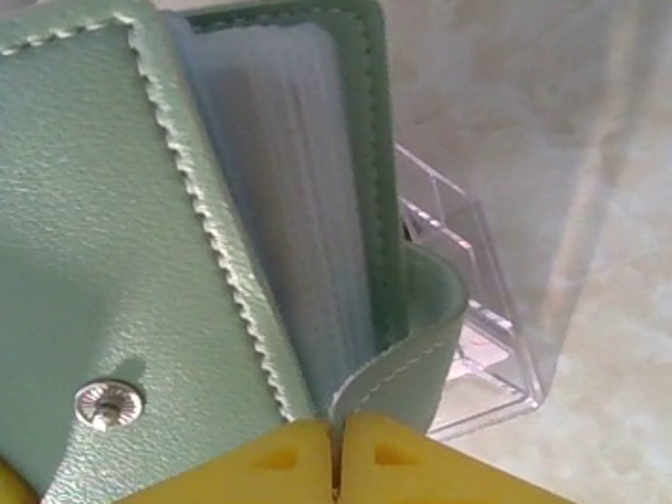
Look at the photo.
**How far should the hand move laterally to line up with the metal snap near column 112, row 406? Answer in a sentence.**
The TCP must translate sideways to align with the metal snap near column 112, row 406, by 2.8 cm to the left.

